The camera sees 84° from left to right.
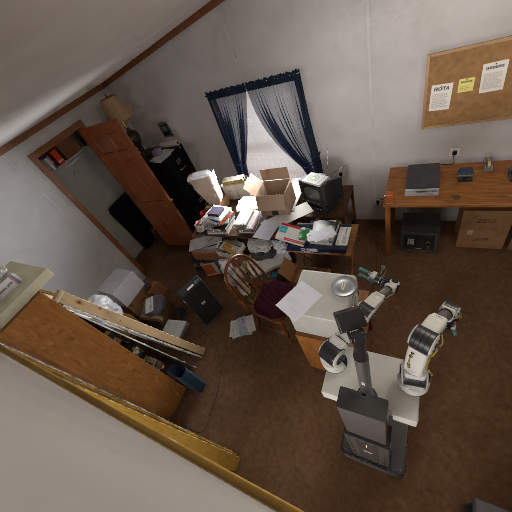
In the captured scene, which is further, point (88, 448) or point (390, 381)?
point (390, 381)

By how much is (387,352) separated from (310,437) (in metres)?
0.980

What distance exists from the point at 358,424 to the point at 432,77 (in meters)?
2.610

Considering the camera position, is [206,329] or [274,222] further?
[206,329]

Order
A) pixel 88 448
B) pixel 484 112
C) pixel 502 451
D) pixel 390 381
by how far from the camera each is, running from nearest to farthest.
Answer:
pixel 88 448
pixel 390 381
pixel 502 451
pixel 484 112

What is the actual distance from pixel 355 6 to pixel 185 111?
2.081m

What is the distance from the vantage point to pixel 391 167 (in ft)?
9.853

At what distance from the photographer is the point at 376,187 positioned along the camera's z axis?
3253 mm

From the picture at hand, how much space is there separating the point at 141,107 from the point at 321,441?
4.191 m

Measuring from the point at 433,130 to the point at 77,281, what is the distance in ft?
13.778

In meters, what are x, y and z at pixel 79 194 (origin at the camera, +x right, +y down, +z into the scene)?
(-2.468, -0.860, 3.943)

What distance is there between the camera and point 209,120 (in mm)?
3414

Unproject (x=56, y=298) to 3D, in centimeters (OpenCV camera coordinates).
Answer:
(-125.7, 26.8, 177.7)

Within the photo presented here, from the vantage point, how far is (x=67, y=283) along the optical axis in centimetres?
338.3

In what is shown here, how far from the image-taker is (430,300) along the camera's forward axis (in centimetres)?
269.6

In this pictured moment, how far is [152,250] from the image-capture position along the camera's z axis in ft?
15.748

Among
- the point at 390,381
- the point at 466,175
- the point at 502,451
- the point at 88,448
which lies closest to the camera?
the point at 88,448

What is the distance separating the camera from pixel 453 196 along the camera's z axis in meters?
2.458

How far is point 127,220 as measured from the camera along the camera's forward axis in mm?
4515

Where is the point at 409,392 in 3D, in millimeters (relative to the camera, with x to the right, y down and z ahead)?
(675, 601, 1241)

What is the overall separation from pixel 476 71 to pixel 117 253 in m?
4.248

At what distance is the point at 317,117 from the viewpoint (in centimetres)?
289.4

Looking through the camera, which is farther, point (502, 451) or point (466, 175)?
point (466, 175)
